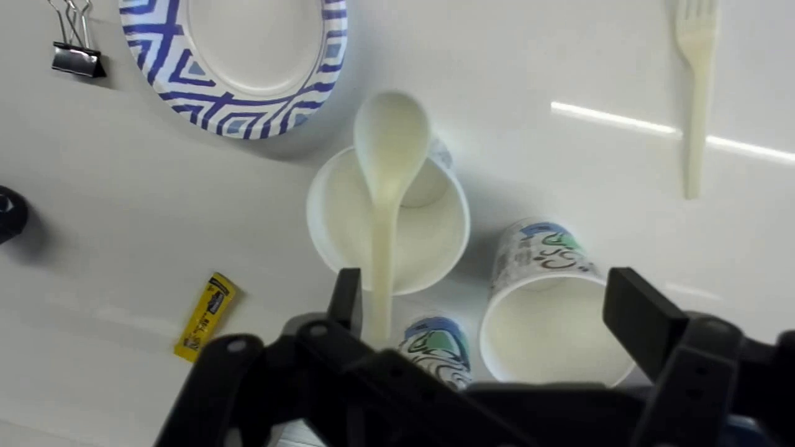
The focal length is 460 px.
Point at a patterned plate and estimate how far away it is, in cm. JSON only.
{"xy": [154, 37], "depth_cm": 30.8}
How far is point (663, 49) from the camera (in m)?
0.290
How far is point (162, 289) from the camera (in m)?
0.427
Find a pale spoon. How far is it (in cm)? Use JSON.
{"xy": [383, 205], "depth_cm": 22.3}
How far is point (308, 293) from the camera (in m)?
0.403
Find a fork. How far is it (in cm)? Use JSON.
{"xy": [696, 80], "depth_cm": 29.2}
